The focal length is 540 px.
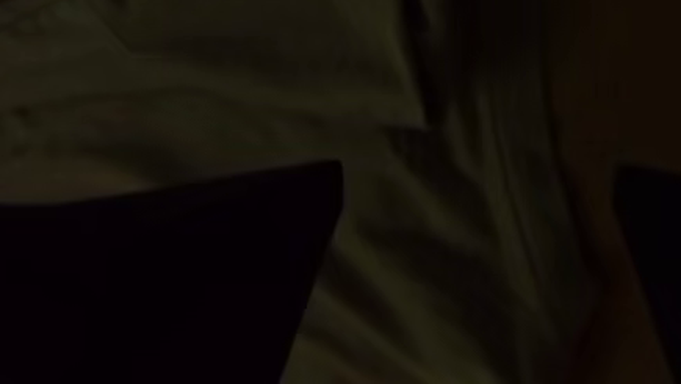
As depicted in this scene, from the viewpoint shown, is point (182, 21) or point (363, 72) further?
point (182, 21)

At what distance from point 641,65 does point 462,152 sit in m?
0.07

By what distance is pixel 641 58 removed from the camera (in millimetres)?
171

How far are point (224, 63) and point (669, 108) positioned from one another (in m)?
0.19

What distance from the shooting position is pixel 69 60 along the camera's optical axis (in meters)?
0.29

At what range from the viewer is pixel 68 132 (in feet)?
0.96

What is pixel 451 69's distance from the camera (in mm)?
198

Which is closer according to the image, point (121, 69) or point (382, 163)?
point (382, 163)

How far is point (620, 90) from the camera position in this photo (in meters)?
0.17

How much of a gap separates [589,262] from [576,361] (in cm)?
4.1

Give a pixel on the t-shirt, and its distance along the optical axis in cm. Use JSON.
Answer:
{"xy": [263, 28], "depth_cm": 23.3}

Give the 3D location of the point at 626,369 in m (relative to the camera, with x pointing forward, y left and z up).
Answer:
(0.179, -0.102, -0.075)

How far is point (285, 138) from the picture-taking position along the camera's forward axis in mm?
231

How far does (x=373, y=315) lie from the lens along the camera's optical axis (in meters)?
0.22

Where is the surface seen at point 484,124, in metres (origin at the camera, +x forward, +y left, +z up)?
(0.196, -0.054, 0.025)

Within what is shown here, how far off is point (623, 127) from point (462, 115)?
61mm

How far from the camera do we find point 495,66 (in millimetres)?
193

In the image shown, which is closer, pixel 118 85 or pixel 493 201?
pixel 493 201
